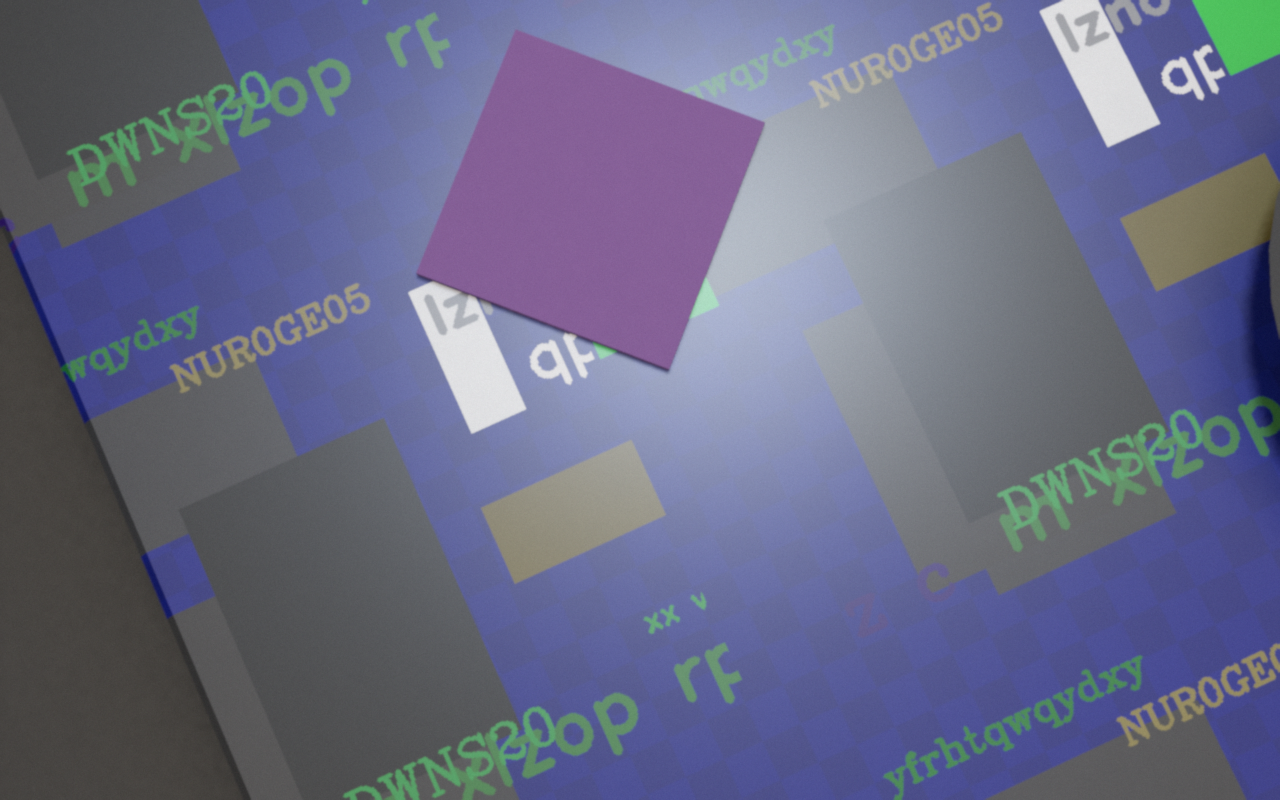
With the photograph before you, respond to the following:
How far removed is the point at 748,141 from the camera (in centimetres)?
53.6

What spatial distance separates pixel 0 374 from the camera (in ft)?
3.77

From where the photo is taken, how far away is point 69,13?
54.3 cm

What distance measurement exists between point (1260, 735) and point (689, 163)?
0.19 metres

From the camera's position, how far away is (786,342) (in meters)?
0.53

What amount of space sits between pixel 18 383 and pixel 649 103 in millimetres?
728

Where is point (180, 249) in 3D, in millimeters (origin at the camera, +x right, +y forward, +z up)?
(-110, 534, 36)

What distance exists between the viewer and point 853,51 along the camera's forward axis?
1.777 feet

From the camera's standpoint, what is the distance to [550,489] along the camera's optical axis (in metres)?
0.53

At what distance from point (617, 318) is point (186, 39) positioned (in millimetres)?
126

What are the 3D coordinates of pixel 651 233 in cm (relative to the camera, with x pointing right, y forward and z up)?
(0.3, 53.2, 4.0)

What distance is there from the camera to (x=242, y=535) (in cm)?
52.4

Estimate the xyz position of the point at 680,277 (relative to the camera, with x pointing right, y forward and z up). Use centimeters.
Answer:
(1.0, 53.1, 2.9)

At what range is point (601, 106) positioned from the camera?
1.762ft

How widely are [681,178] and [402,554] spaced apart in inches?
4.38

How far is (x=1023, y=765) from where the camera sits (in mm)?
516

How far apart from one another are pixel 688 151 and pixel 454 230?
5.9 centimetres

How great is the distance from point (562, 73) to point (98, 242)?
0.388ft
